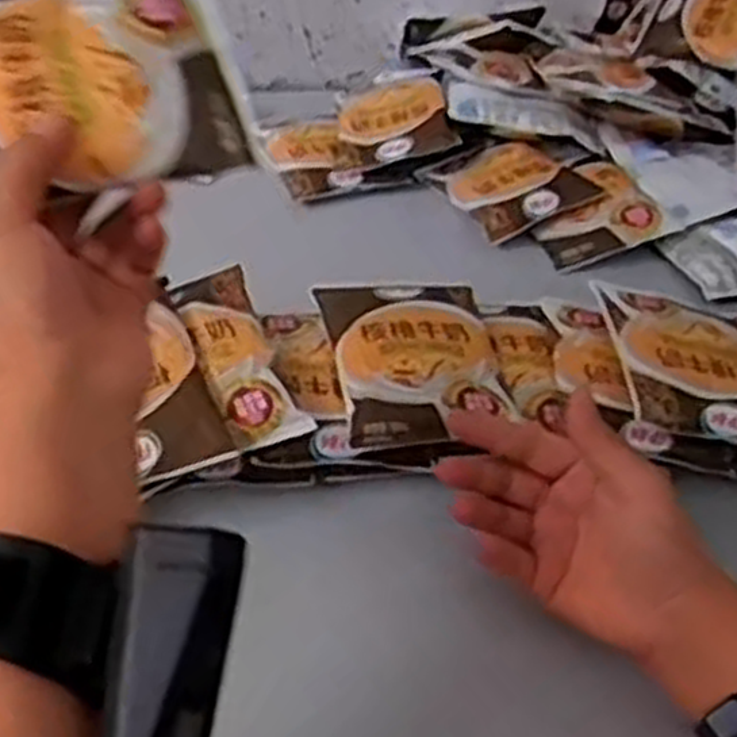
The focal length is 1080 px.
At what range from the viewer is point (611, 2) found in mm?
1029

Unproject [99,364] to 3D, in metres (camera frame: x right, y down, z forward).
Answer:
(-0.092, -0.001, 0.366)

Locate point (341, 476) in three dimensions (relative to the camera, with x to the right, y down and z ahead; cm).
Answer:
(-1.5, 5.9, 58.5)

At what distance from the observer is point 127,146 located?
0.406 metres

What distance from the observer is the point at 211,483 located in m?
0.575

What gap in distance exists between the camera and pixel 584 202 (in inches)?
32.81

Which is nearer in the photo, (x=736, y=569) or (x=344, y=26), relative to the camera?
(x=736, y=569)

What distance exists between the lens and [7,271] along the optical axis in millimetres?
353

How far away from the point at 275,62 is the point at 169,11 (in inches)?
24.23

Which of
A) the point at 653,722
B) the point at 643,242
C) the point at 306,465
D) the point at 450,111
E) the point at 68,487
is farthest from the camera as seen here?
the point at 450,111

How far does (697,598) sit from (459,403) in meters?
0.171

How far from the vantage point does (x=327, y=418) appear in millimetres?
585

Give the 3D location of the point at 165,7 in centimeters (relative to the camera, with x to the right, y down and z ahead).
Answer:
(-8.0, -14.2, 43.1)

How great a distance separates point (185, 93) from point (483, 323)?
10.88 inches

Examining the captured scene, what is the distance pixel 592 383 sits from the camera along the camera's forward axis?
616 mm

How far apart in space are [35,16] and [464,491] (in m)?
0.279

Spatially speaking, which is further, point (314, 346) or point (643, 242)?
point (643, 242)

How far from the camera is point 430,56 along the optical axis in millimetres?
944

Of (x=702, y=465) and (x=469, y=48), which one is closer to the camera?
(x=702, y=465)

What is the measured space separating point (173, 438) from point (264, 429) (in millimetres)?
47

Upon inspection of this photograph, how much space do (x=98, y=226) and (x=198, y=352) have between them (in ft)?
0.522

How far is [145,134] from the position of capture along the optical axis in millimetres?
408

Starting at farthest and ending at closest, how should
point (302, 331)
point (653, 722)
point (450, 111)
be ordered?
1. point (450, 111)
2. point (302, 331)
3. point (653, 722)
